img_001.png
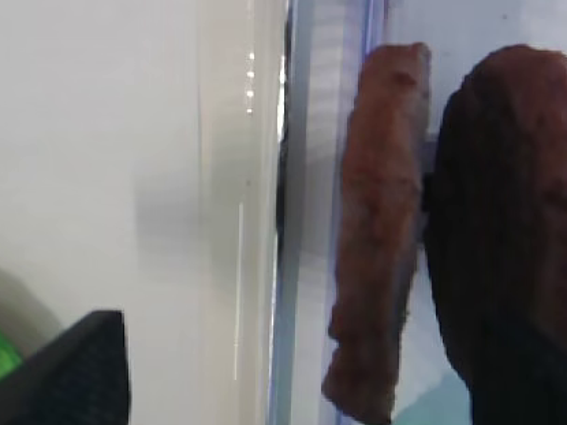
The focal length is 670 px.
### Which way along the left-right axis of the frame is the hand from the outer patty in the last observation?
left

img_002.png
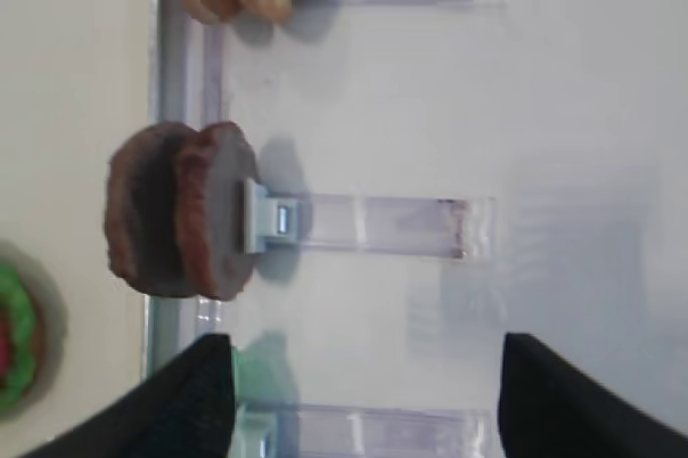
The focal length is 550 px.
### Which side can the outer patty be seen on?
left

